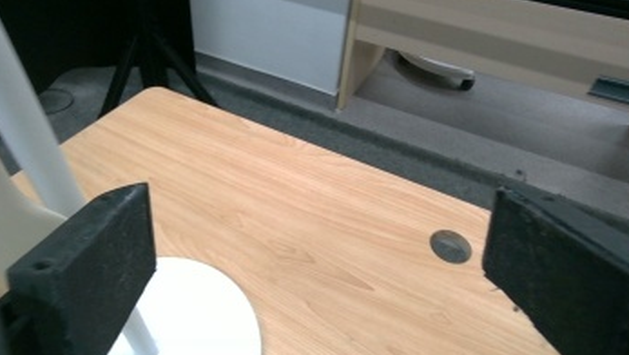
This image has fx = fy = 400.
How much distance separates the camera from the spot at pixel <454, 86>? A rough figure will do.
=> about 1.9 metres
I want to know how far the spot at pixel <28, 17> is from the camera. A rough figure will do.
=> about 1.3 metres
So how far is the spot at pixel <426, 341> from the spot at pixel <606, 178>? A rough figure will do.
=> about 1.5 metres
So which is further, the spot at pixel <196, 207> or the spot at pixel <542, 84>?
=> the spot at pixel <542, 84>
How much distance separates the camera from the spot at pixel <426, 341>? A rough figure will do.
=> about 0.4 metres
